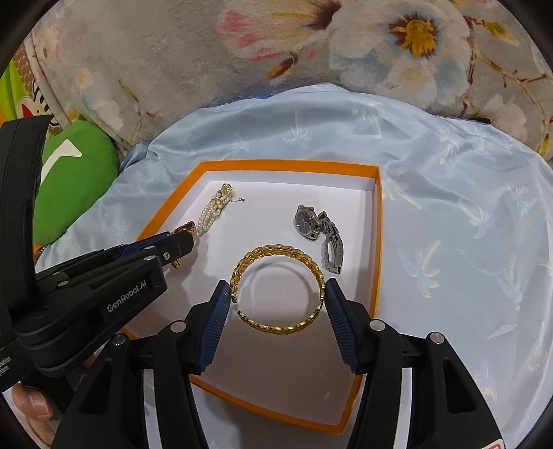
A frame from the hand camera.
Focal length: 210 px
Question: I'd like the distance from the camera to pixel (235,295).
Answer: The depth is 128 mm.

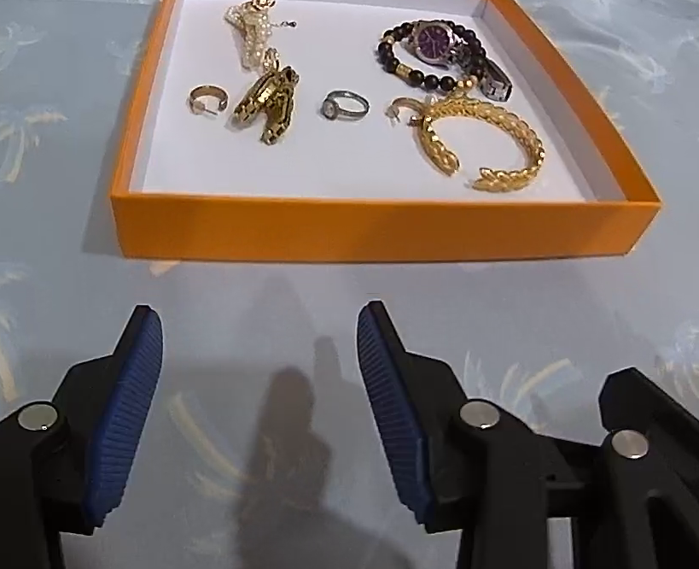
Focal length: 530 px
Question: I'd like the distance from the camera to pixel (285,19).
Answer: The depth is 277 mm.

